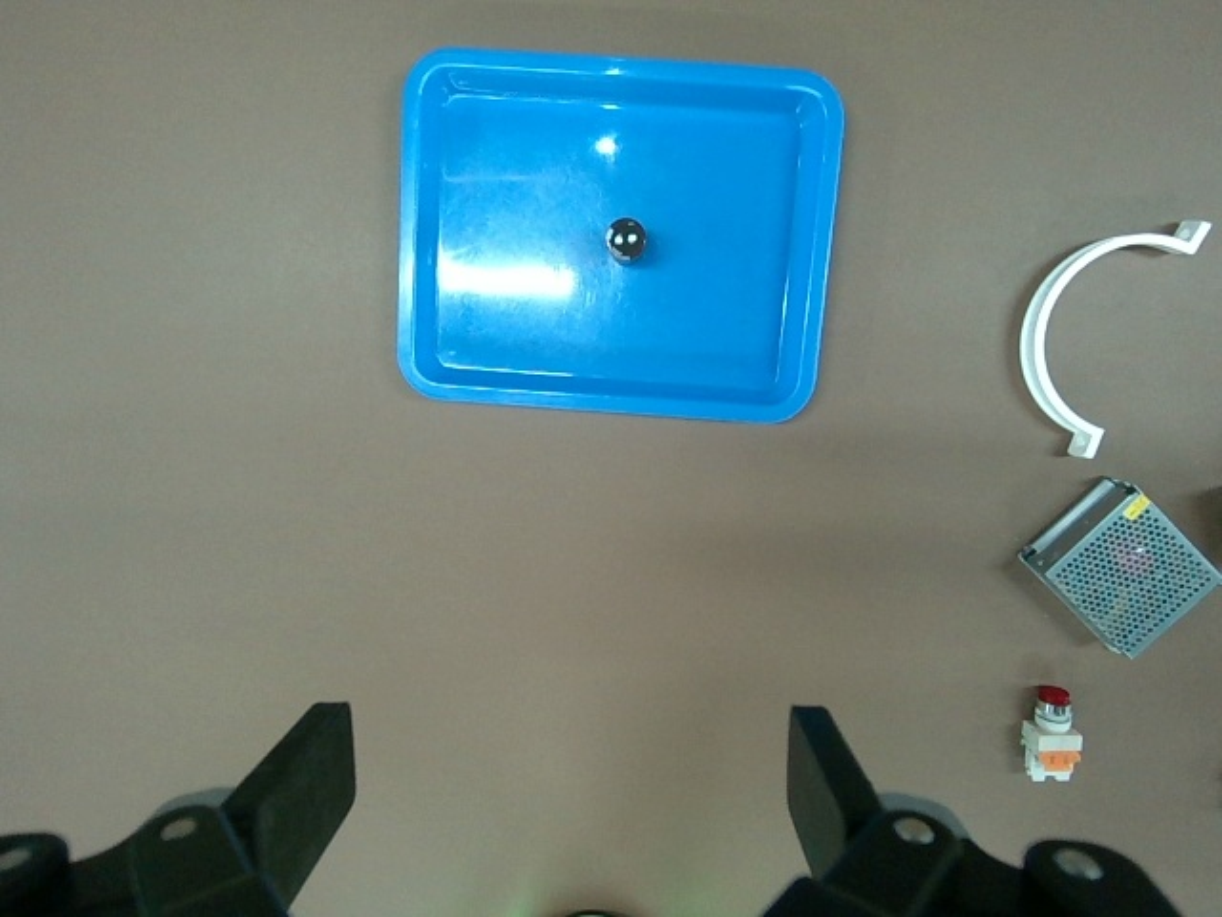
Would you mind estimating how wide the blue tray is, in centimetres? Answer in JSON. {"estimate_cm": 33.4}
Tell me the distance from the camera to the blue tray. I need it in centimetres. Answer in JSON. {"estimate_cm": 60.9}
